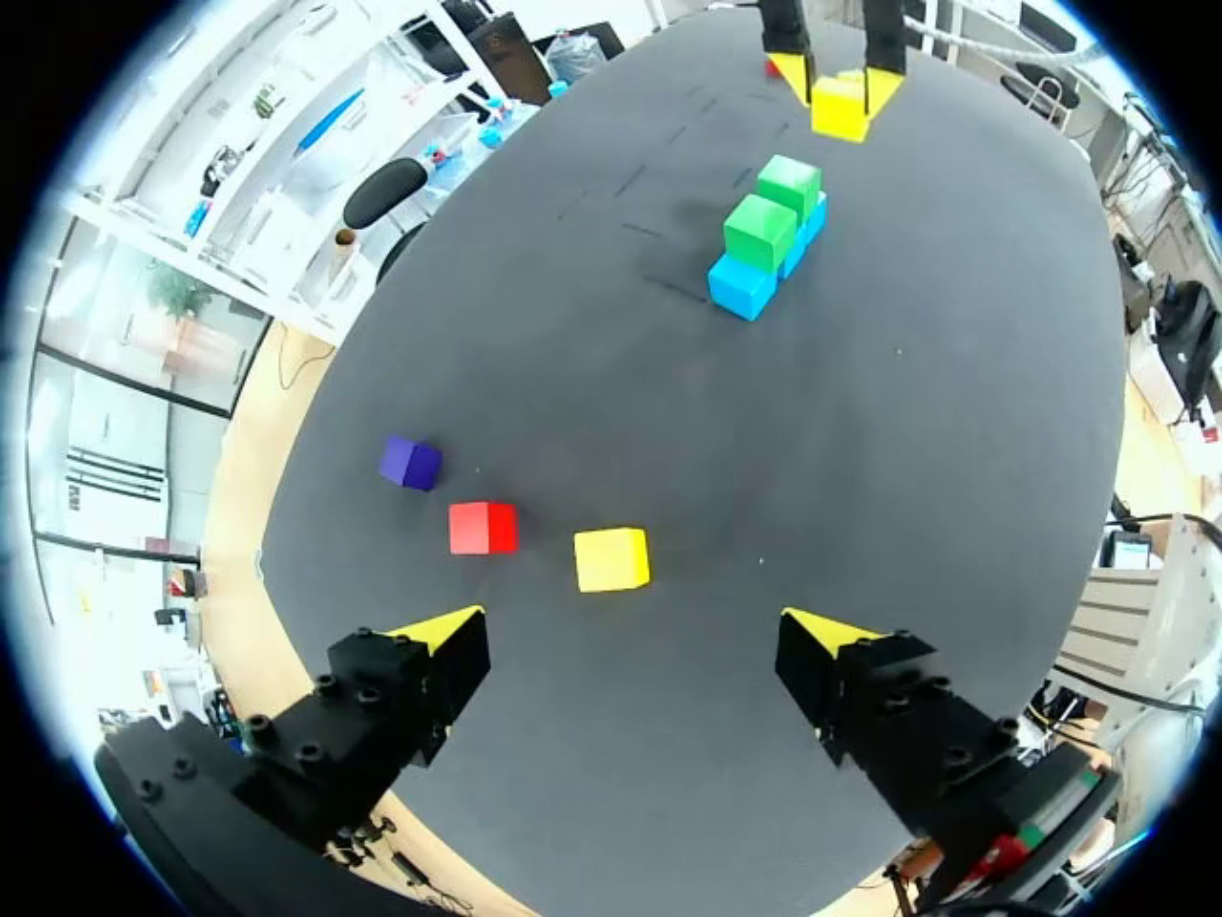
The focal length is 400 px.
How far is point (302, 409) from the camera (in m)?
1.533
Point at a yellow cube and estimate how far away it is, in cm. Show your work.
Location: (611, 560)
Opposite edges: (609, 530), (615, 591)
Apparent size = sqrt((615 - 609)**2 + (591 - 530)**2) = 61 px
Real size ~ 3.0 cm
Distance from the camera = focal length * real size / apparent size = 400 * 3.0 / 61 = 19.7 cm
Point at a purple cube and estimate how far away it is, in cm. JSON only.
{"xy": [407, 461], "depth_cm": 24.2}
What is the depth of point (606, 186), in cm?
27.7
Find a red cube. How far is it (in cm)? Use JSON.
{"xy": [484, 528], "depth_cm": 21.6}
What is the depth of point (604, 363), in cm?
24.6
